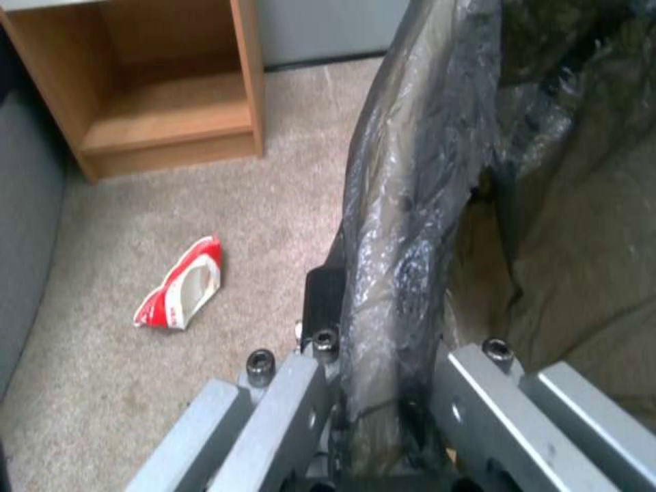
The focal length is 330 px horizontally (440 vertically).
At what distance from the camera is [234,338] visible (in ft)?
1.770

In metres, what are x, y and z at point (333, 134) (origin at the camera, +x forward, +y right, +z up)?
(0.817, 0.017, 0.208)

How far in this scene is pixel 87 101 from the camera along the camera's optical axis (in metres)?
0.761

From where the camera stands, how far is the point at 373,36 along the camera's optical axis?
3.274ft

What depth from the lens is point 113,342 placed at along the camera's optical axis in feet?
1.830

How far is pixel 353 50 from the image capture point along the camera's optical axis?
1015 mm

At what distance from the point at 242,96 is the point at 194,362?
0.509m

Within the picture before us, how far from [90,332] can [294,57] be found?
29.70 inches

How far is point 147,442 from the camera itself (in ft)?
1.553

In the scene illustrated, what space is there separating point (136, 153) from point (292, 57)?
1.600 feet

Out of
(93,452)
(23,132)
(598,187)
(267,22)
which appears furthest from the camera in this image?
(267,22)

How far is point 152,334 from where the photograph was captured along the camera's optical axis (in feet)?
1.849

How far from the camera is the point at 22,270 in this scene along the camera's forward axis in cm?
57.2

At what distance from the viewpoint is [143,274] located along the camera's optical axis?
631mm

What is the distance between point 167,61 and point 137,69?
7.9 cm

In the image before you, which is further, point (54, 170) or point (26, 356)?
point (54, 170)

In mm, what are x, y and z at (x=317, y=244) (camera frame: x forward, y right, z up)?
(629, -16, 6)

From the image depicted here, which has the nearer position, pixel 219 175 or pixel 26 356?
pixel 26 356

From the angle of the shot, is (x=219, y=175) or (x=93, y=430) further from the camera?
(x=219, y=175)

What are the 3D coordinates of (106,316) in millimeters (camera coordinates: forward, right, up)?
(586, -386, -88)

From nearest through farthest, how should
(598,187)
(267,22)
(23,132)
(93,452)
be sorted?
(598,187)
(93,452)
(23,132)
(267,22)

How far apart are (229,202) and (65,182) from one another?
397 millimetres

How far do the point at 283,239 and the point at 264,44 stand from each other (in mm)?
546
